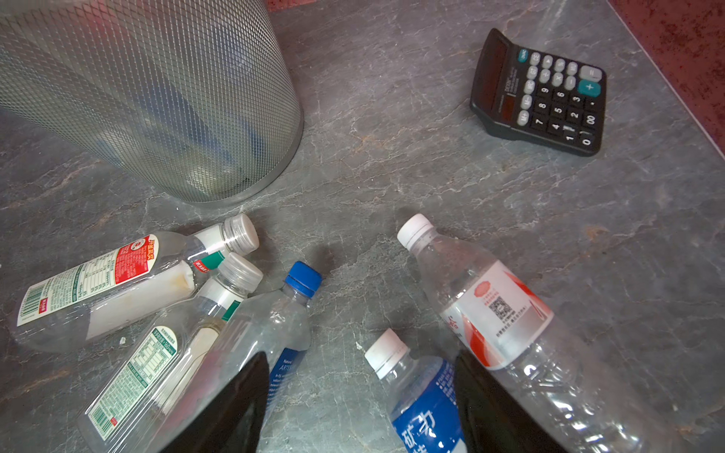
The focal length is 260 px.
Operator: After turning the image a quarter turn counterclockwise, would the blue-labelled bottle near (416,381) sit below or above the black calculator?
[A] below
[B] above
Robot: A
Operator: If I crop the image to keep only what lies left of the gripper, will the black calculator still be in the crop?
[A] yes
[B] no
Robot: B
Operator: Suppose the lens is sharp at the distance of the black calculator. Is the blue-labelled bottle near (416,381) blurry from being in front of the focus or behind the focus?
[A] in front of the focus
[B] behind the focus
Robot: A
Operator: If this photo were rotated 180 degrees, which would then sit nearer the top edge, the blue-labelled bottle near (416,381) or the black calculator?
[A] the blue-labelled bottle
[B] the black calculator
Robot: A
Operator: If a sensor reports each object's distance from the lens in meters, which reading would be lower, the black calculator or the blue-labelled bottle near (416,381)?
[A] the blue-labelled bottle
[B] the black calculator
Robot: A
